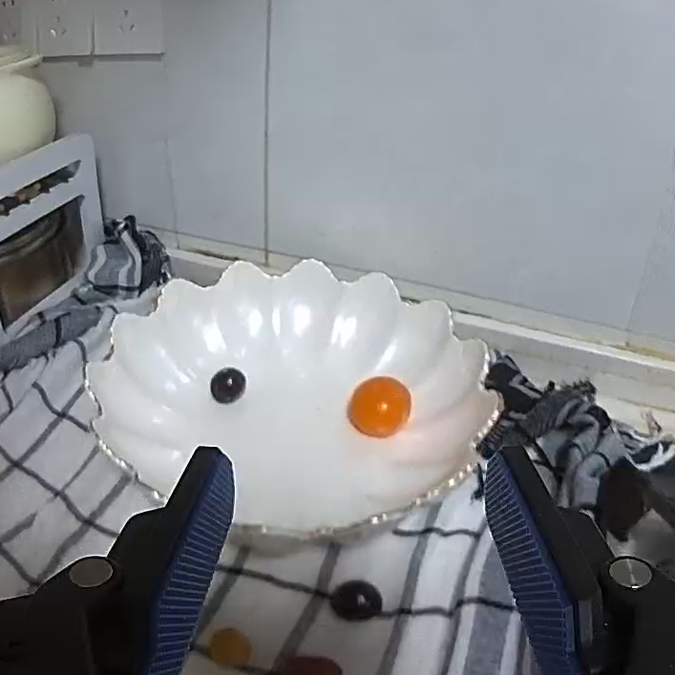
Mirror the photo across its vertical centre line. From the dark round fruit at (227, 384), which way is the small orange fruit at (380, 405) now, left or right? left
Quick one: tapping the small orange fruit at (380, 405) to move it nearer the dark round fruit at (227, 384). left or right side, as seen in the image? right
